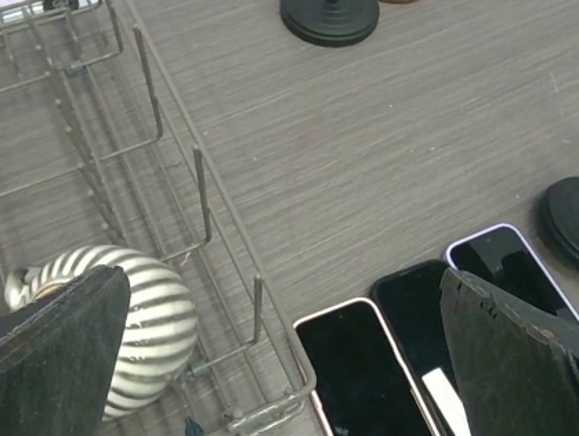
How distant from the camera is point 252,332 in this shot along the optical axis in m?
0.429

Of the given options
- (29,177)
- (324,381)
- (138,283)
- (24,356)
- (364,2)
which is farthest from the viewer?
(364,2)

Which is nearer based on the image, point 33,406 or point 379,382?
point 33,406

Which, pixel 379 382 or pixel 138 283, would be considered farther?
pixel 379 382

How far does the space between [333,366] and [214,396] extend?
3.59 inches

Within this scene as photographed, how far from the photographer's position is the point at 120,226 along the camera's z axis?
0.457 metres

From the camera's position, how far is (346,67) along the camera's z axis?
1.878 feet

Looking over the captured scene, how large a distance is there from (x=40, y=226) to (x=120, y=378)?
0.744 ft

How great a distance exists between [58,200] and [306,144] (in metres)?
0.229

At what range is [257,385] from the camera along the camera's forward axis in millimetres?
409

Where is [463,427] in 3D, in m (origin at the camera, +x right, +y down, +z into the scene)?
(0.127, 0.153, 0.395)

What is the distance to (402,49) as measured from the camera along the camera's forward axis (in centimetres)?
59.0

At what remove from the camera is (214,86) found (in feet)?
1.798

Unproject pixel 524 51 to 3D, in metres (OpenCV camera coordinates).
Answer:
(0.264, -0.186, 0.601)

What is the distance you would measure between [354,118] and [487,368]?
1.459 ft

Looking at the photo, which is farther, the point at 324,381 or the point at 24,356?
the point at 324,381

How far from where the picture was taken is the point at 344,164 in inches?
20.16

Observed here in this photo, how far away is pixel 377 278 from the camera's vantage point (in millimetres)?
458

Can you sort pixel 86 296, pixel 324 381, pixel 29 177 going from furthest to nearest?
pixel 29 177
pixel 324 381
pixel 86 296

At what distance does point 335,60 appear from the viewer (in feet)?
1.889

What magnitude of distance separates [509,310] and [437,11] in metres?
0.591

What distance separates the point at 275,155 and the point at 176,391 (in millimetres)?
227

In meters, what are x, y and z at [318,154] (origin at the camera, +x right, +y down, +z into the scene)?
(0.028, -0.060, 0.516)
